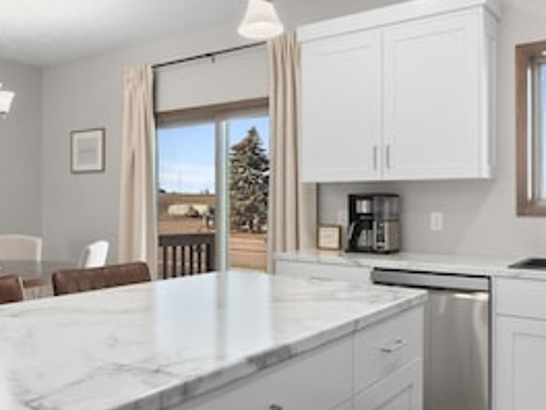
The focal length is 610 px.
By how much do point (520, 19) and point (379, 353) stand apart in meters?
2.43

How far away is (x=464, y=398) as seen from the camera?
299cm

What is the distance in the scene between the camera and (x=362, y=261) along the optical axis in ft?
10.8

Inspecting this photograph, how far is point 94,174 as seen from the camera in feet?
18.7

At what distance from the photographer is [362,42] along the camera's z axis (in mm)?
3572

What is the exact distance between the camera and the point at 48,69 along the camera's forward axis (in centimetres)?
616

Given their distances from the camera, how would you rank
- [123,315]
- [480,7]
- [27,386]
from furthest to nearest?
[480,7]
[123,315]
[27,386]

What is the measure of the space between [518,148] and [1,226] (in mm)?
4658

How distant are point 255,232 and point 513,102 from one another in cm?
205

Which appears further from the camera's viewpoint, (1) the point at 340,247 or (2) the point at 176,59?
(2) the point at 176,59

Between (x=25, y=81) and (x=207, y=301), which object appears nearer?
(x=207, y=301)

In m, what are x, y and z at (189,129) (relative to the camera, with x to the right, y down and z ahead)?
(-0.71, -0.63, 5.09)

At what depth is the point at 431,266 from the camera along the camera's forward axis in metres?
3.06

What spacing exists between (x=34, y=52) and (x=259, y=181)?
2634 millimetres

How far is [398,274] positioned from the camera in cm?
315

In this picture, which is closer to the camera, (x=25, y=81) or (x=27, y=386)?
(x=27, y=386)

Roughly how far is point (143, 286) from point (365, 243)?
1.81 m

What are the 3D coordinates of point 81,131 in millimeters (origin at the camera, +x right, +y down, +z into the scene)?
(-1857, -704, 5788)

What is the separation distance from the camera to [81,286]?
2.34 metres

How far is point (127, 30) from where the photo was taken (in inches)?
195

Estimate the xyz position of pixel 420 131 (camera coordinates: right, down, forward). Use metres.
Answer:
(0.80, -0.40, 3.41)

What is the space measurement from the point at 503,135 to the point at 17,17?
3560 mm

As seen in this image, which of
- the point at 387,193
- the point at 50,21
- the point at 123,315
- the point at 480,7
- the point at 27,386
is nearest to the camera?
the point at 27,386
